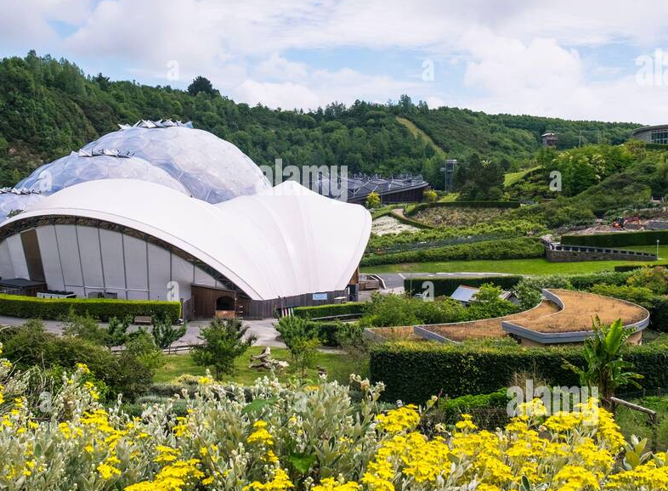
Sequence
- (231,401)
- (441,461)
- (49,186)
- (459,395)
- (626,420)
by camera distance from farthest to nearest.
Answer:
(49,186) → (459,395) → (626,420) → (231,401) → (441,461)

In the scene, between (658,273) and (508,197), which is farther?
(508,197)

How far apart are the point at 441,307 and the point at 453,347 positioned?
342 inches

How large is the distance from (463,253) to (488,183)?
27987mm

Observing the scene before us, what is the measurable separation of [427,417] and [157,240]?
23944mm

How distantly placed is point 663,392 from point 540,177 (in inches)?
2381

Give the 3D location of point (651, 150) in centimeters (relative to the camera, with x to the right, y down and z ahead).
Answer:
(3153, -945, 7968)

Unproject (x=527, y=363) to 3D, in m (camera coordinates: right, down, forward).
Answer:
(4.03, 2.46, 16.78)

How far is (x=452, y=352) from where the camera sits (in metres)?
17.3

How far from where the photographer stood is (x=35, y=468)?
570 centimetres

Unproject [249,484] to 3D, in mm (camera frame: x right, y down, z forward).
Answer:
(-620, 1745, 5801)

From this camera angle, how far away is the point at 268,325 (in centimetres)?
3083

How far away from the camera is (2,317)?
30360 millimetres

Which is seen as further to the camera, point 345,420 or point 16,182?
point 16,182

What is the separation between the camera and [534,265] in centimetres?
4376

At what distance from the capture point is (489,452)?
6418 mm

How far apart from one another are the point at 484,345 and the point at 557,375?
1.65 metres

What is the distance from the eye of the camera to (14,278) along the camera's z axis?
36385 mm

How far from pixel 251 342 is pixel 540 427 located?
53.4 feet

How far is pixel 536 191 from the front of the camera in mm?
71442

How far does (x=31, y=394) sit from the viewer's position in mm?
12251

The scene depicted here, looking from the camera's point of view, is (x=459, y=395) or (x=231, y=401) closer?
(x=231, y=401)

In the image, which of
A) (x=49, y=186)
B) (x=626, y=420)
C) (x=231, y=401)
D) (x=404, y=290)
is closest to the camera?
(x=231, y=401)
